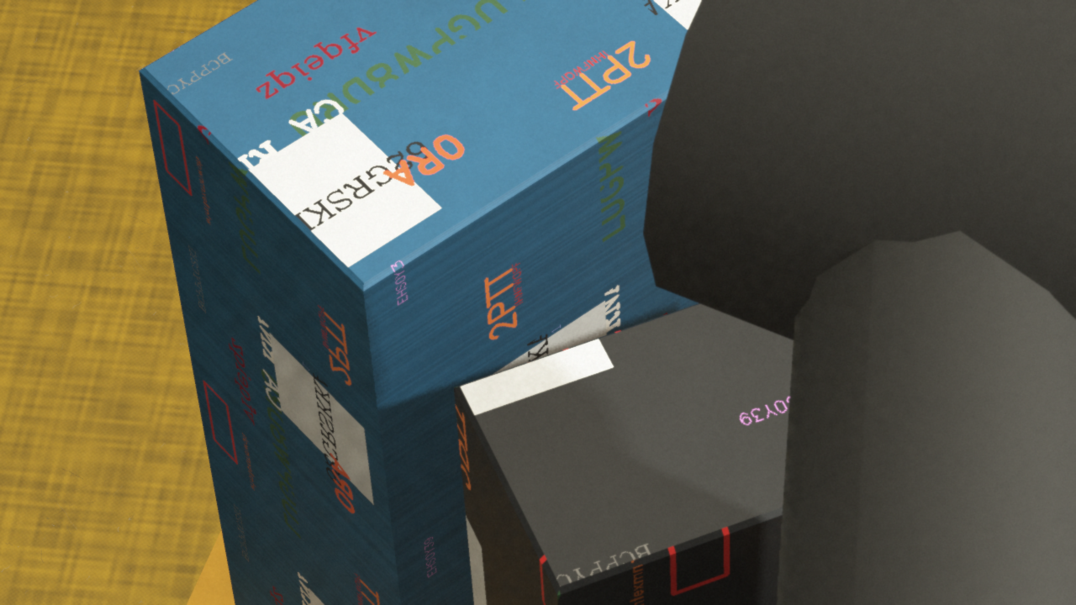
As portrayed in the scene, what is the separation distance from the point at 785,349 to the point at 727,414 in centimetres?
1.5

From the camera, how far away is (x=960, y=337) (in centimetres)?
41.5

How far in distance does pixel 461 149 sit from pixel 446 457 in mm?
60

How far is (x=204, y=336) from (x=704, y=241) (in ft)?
0.846

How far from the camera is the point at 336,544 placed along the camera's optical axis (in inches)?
26.93

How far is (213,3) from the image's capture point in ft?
6.328

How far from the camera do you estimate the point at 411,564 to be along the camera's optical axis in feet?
2.185

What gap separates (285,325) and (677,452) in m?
0.095

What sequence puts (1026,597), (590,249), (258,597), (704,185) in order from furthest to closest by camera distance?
(258,597) → (590,249) → (704,185) → (1026,597)

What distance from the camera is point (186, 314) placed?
684 millimetres

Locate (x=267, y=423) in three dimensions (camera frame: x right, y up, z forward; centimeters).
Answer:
(-4.8, -2.1, 68.0)

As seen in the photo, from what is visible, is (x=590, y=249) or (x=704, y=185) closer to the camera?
(x=704, y=185)

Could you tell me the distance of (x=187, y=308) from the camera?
0.682m

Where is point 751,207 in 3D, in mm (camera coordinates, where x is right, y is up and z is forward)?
(24, 11, 431)

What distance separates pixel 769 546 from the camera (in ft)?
1.879

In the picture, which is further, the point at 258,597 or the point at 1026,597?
the point at 258,597

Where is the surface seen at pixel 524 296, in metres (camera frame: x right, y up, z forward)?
(-0.002, 0.001, 0.636)

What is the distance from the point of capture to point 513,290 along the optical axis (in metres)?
0.633

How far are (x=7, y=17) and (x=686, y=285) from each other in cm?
151.5

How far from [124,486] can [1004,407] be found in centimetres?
135.4

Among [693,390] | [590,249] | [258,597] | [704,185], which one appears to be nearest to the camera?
[704,185]

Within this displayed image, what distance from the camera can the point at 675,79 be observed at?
1.412 feet

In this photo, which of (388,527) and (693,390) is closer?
(693,390)
